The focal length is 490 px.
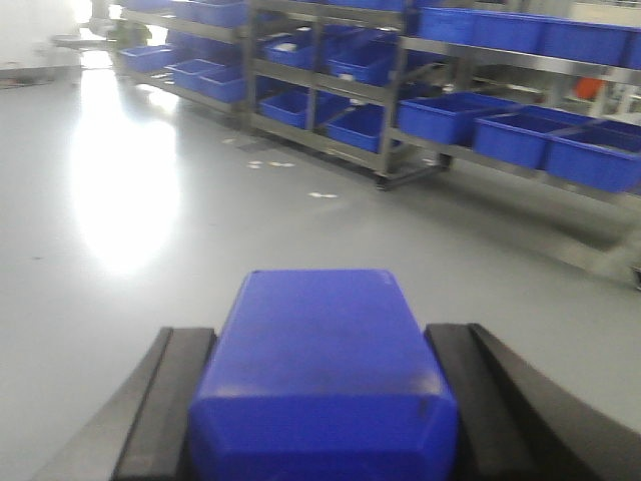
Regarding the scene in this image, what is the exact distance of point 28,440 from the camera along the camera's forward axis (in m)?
1.269

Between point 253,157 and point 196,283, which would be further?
point 253,157

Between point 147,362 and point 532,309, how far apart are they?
2.085 metres

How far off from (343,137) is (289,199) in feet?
2.481

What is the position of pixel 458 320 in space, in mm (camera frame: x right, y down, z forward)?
(535, 370, 1932)

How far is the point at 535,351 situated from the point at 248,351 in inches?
77.27

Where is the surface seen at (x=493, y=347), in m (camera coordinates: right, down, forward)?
(0.037, 0.026, 0.107)

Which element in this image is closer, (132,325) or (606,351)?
(132,325)

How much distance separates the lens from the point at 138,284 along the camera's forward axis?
1814 mm

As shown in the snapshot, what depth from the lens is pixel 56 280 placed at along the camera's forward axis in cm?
183.7

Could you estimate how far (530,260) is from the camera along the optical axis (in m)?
2.293

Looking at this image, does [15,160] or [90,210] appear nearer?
[90,210]

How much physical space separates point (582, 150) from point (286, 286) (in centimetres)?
193.1

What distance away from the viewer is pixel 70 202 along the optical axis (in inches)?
100.01

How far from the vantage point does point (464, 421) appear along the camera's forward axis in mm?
90

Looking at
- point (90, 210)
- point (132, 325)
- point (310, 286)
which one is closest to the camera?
point (310, 286)

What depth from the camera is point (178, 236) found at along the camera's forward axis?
7.141 feet

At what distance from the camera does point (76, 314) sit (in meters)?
1.633

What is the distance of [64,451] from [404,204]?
8.229ft

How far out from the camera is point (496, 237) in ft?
8.037

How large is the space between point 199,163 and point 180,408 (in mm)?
3170

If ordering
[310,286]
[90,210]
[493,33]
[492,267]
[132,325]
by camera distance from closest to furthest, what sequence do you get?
[310,286] → [132,325] → [493,33] → [492,267] → [90,210]

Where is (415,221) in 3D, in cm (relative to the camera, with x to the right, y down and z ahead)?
(45.2, -1.3, 236.3)
